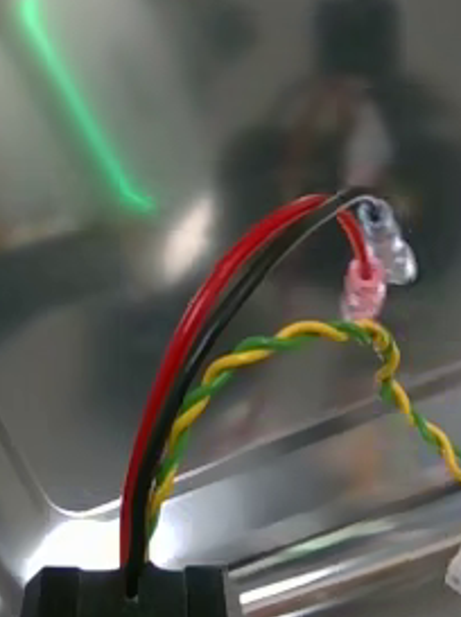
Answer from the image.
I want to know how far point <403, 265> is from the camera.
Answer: 216 mm
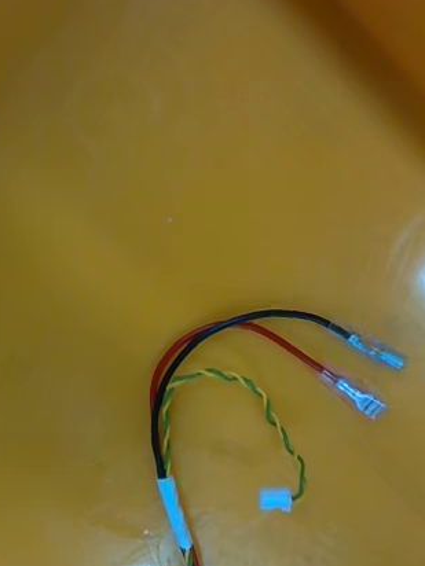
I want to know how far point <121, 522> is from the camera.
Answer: 158 mm
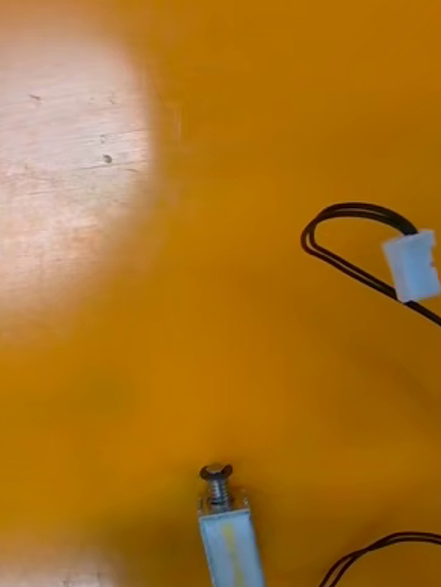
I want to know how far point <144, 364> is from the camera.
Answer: 125 mm
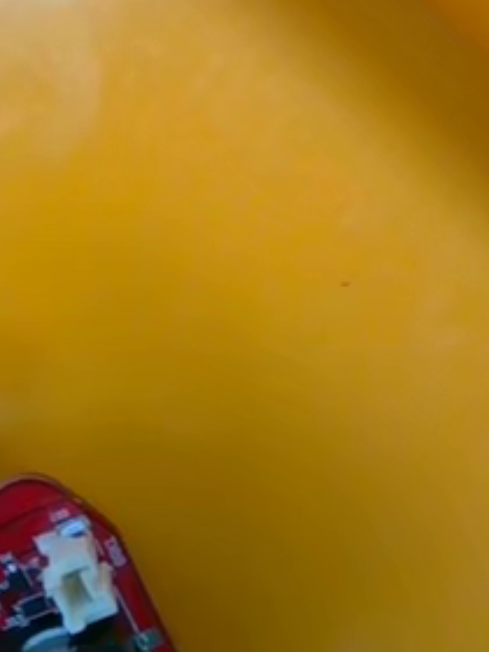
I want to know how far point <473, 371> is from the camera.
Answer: 111 mm
